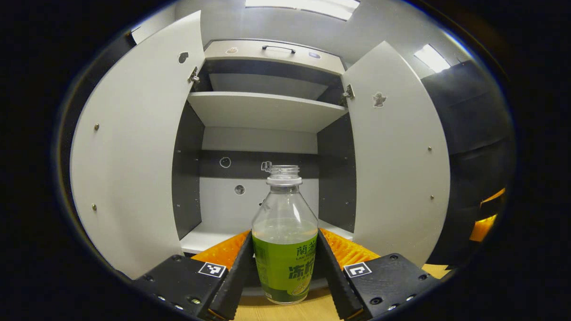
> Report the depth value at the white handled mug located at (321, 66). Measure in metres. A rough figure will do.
No white handled mug in view, so I can't say.
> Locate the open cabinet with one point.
(263, 109)
